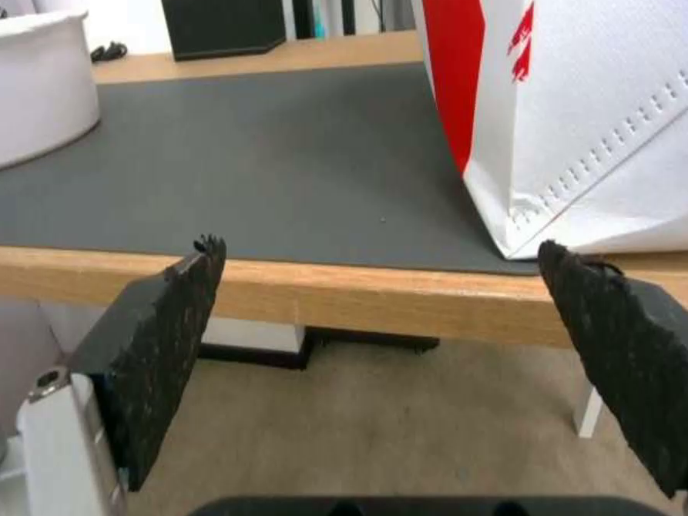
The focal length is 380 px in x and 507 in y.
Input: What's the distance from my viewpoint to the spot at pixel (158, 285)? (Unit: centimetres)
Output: 9.4
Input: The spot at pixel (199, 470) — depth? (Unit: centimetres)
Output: 107.1
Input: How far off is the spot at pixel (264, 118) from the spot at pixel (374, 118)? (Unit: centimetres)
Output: 13.0
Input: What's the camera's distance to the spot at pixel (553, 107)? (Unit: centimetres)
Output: 18.1
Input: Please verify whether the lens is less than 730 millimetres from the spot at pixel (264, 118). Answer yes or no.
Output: yes
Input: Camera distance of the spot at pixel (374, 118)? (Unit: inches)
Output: 15.7
